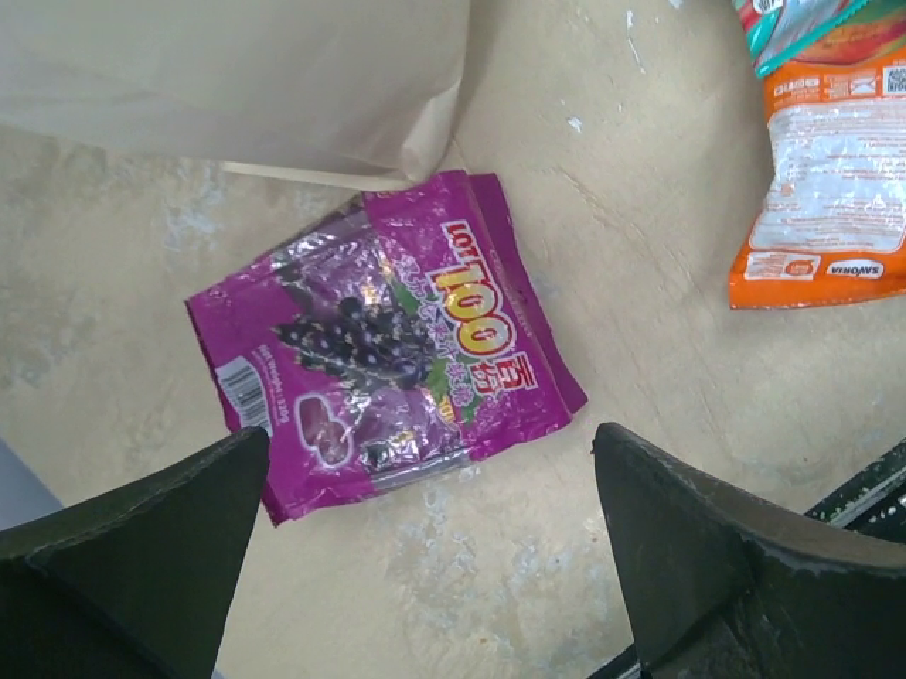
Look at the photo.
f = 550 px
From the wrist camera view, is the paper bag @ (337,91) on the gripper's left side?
yes
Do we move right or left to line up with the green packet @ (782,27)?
My answer: right.
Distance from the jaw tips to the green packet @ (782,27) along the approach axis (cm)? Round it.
It's 16 centimetres.
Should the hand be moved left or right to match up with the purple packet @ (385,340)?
For the purple packet @ (385,340), it's left.
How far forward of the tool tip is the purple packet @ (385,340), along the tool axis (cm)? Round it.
About 10 centimetres.
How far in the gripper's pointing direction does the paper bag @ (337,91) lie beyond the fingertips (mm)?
Estimated 132 millimetres.
